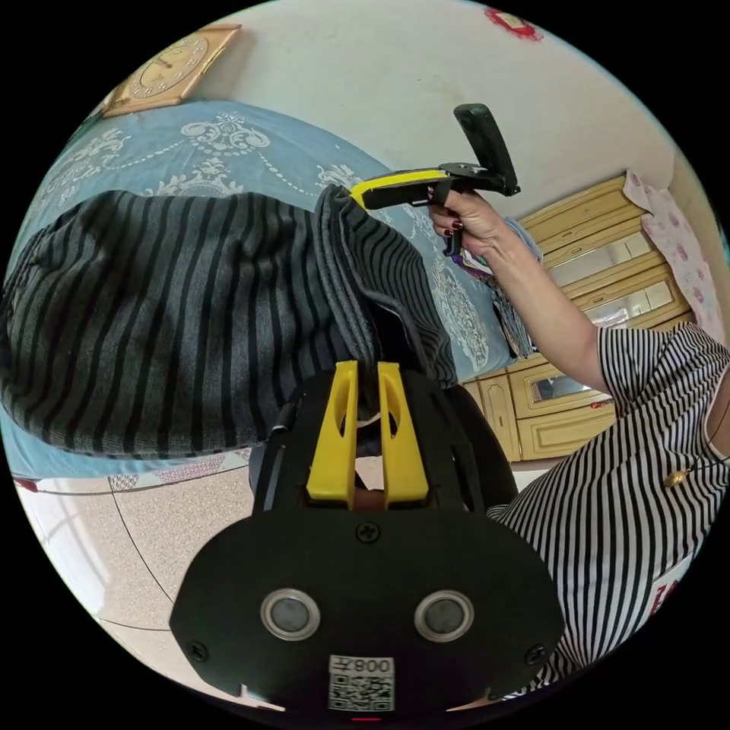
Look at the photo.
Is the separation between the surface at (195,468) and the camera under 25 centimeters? No.
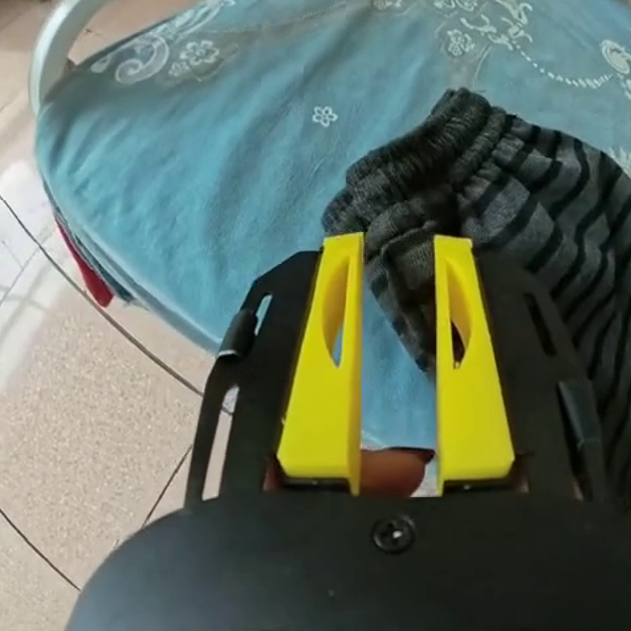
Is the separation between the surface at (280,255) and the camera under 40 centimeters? Yes.
